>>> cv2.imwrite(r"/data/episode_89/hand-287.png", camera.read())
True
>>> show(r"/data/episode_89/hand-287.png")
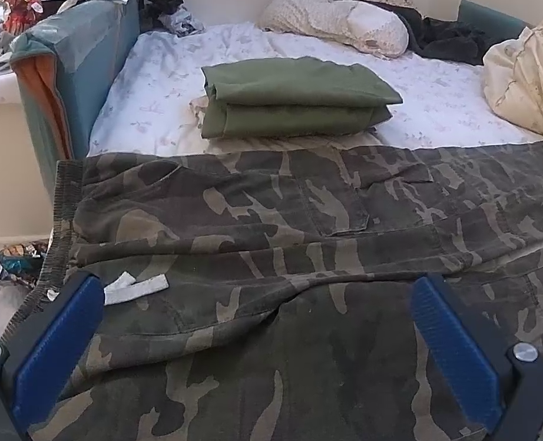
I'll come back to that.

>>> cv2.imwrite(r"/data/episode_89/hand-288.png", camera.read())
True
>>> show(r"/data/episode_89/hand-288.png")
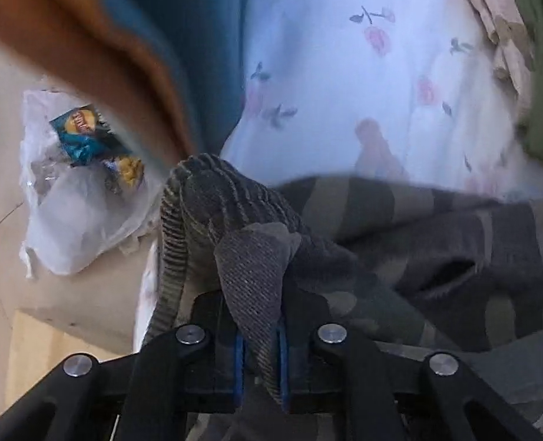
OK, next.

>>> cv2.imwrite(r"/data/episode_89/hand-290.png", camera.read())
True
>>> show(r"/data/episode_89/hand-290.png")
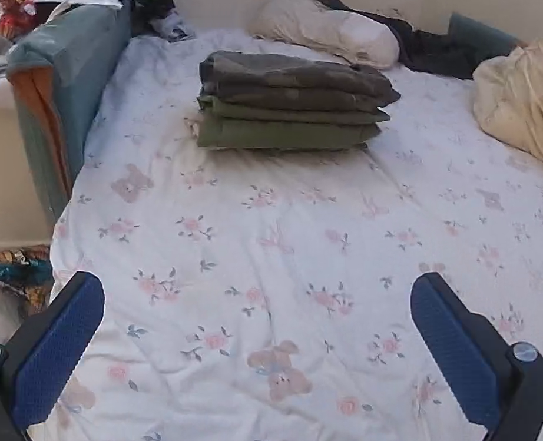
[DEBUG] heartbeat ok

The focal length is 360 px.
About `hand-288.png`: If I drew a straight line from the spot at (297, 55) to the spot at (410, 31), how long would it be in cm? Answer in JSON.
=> {"estimate_cm": 8.5}
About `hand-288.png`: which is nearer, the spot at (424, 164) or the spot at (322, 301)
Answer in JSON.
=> {"estimate": "spot at (322, 301)"}
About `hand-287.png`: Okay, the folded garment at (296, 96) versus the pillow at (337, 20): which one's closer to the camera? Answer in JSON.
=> {"estimate": "folded garment"}
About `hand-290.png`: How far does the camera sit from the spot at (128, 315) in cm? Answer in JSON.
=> {"estimate_cm": 32.3}
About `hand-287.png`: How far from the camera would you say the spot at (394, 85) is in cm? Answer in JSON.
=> {"estimate_cm": 85.6}
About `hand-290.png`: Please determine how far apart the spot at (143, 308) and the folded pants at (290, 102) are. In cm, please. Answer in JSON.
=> {"estimate_cm": 34.5}
